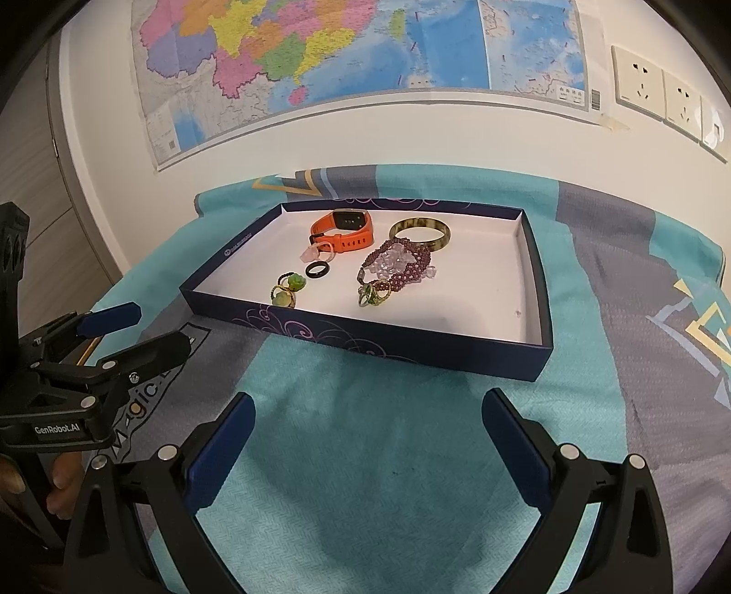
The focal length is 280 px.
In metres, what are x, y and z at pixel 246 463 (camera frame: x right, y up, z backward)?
(-0.068, -0.083, -0.132)

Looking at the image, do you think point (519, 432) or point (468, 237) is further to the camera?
point (468, 237)

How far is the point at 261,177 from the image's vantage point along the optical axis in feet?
1.443

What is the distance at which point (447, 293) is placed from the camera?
0.681 feet

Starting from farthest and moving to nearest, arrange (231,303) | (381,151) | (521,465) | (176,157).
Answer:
(176,157) → (381,151) → (231,303) → (521,465)

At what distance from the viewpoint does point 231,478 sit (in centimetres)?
12.5

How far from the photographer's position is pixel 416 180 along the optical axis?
0.345m

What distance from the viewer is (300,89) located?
312 millimetres

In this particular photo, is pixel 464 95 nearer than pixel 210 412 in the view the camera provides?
No

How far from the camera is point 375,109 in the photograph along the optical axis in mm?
310

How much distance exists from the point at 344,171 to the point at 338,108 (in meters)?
0.102

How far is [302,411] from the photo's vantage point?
0.506ft

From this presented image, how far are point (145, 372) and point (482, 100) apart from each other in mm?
415

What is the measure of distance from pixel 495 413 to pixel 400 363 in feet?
0.260

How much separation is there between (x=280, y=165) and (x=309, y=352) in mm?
389

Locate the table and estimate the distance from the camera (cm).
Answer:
[366,457], 13.0 cm

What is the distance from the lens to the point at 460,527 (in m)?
0.095

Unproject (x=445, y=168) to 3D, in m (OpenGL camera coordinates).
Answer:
(0.105, 0.198, -0.328)
